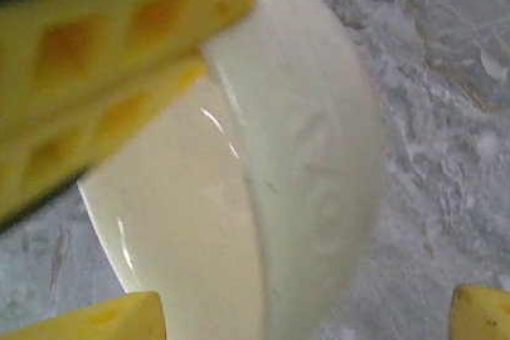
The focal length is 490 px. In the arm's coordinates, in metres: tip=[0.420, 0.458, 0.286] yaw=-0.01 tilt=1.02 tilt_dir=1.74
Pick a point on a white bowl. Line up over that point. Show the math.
White bowl: at (237, 210)
Spot straight below the gripper: (306, 312)
Error right in the image ~ -0.035 m
Error up in the image ~ 0.041 m
Image right, in the arm's axes = (cos(yaw), sin(yaw)) = (cos(-0.01), sin(-0.01)) = (1.000, -0.010)
Image up, in the arm's axes = (-sin(yaw), cos(yaw)) = (0.010, 1.000)
Move = error right * image right + error up * image up = -0.035 * (1.000, -0.010) + 0.041 * (0.010, 1.000) = (-0.035, 0.041) m
Target = tip + move = (0.420, 0.458) + (-0.035, 0.041) = (0.385, 0.499) m
Length of the move = sqrt((-0.035)**2 + 0.041**2) = 0.054 m
Lined up already (within 0.02 m)? 0.054 >= 0.02, so no
